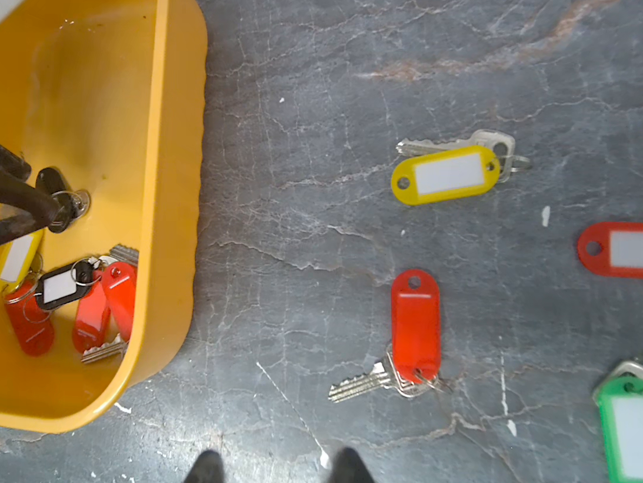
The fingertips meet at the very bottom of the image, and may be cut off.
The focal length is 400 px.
Camera view: the red-tagged key at (416, 336) left or right of the gripper?
Right.
How far left/right must the TCP travel to sit in line with the yellow-tagged key at (460, 172)? Answer in centimetres. Round it. Don't use digits.
Nine centimetres to the right.
My camera shows the yellow-tagged key at (460, 172); should I move up or down in this frame to point straight at it?
Up.
